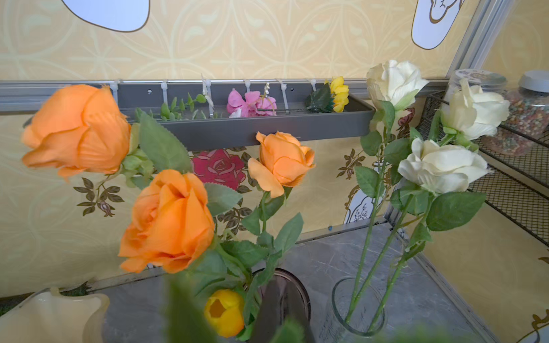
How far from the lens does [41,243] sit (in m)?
0.44

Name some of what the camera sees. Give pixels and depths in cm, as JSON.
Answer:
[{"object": "small yellow tulip", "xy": [224, 311], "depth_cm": 18.1}]

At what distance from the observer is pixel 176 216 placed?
143 mm

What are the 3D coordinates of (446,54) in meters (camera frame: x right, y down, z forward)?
(0.381, -0.243, 0.484)

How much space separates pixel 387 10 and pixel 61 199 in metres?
0.67

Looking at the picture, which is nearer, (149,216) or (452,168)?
(149,216)

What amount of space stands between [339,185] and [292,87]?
1.084ft

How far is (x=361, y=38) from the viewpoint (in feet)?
1.35

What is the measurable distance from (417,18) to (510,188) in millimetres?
356

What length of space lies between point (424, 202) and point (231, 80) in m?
0.33

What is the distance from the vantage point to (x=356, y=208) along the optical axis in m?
0.69

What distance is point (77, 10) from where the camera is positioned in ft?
0.92

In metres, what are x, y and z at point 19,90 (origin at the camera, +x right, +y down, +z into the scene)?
(-0.330, -0.098, 0.291)

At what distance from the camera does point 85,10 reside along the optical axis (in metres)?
0.28

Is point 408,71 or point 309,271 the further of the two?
point 309,271

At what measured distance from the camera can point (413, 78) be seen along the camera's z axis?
0.913 ft

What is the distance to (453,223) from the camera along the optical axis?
23.0 cm

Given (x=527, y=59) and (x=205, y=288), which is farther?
(x=527, y=59)
